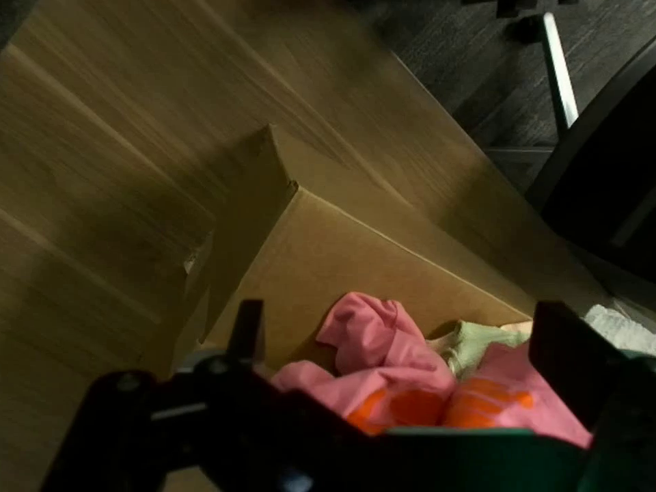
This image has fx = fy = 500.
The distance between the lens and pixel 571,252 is 0.707 metres.
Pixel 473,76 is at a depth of 1.316 metres.
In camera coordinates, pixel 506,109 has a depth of 1.371 metres.
